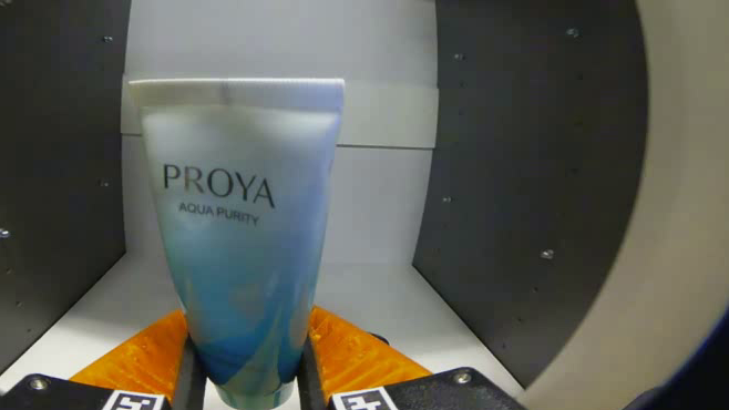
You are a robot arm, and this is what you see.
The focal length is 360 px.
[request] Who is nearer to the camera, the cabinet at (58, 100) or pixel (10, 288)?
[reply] Pixel (10, 288) is closest.
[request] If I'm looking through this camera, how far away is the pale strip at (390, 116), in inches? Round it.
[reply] Depth: 15 inches.
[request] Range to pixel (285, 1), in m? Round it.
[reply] Maybe 0.31 metres.
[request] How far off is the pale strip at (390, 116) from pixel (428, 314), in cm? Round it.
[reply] 23 centimetres or so.
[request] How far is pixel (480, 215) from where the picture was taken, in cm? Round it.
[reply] It's 31 centimetres away.
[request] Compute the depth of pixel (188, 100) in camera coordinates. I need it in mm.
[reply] Roughly 59 millimetres from the viewpoint.
